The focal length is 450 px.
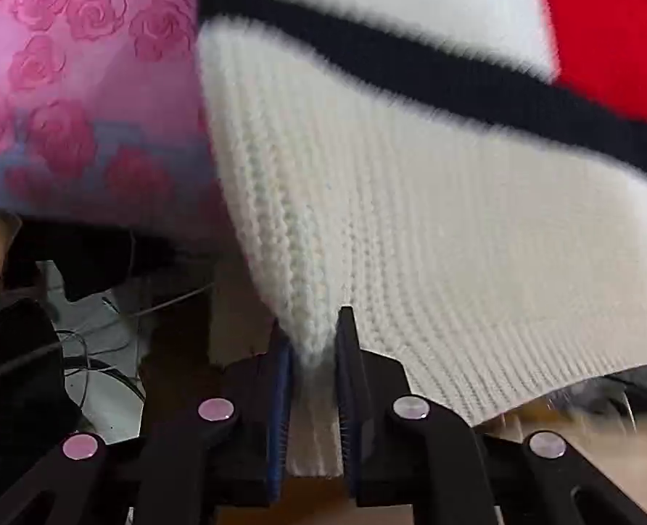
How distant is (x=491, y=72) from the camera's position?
0.624ft

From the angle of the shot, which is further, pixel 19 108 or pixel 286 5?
pixel 19 108

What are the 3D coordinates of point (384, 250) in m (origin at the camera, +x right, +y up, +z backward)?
(0.020, 0.004, -0.149)

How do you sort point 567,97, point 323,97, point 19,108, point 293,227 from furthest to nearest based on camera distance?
point 567,97
point 19,108
point 323,97
point 293,227

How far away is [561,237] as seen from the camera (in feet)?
0.648

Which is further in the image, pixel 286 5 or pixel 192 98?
pixel 192 98

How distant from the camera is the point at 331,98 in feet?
0.497

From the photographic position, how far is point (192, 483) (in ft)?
0.197

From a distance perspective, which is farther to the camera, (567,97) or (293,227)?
(567,97)

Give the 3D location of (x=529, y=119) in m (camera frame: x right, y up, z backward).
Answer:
(0.103, 0.069, -0.197)

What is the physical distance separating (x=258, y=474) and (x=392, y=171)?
121 millimetres

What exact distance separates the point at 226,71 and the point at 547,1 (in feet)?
0.716

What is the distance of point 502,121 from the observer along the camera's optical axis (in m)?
0.191

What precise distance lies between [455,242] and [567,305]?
7.3cm

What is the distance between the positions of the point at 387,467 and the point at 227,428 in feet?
0.093

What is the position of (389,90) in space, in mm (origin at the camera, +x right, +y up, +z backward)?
(27, 69, -170)

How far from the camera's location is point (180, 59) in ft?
0.628

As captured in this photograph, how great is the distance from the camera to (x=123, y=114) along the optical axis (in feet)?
0.623

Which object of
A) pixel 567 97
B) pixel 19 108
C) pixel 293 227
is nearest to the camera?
pixel 293 227

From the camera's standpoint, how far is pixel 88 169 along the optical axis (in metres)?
0.199

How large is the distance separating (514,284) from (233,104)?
0.444 ft

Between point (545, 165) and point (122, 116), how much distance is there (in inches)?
8.24

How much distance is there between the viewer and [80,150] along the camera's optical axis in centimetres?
19.4
